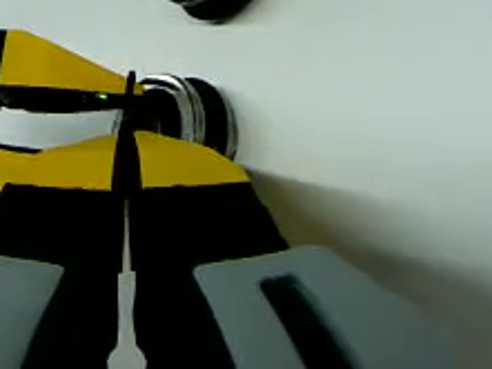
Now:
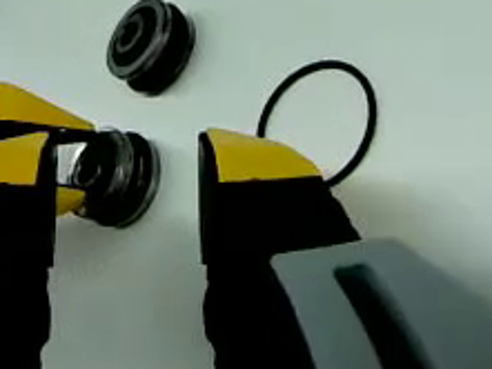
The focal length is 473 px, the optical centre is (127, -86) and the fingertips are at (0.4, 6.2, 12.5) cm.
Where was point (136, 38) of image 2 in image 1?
out of view
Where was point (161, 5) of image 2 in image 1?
out of view
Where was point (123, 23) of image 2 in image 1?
out of view
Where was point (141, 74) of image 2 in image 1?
out of view
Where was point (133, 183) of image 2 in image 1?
[208, 146]
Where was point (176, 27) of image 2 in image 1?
out of view
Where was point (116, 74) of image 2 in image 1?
out of view
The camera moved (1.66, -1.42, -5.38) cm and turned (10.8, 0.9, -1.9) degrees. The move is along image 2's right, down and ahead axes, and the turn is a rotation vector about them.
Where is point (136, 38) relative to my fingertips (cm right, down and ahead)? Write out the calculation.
In image 1: out of view, so can't triangulate
Depth ≈ 20.5 cm
Right of the camera = (x - centre x) * depth / focal length = (136 - 127) * 20.5 / 473 = 0.4 cm
Down from the camera = (y - centre y) * depth / focal length = (38 - (-86)) * 20.5 / 473 = 5.4 cm
Offset = (right, down, depth) - fingertips = (0.4, 5.4, 20.5) - (0.4, 6.2, 12.5) = (0.0, -0.8, 8.0) cm
Between the fingers? no
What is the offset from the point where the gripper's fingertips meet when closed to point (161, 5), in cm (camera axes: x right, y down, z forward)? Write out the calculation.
In image 1: out of view, so can't triangulate
Depth ≈ 21.0 cm
Right of the camera = (x - centre x) * depth / focal length = (161 - 127) * 21.0 / 473 = 1.5 cm
Down from the camera = (y - centre y) * depth / focal length = (5 - (-86)) * 21.0 / 473 = 4.0 cm
Offset = (right, down, depth) - fingertips = (1.5, 4.0, 21.0) - (0.4, 6.2, 12.5) = (1.1, -2.2, 8.5) cm
Between the fingers? no
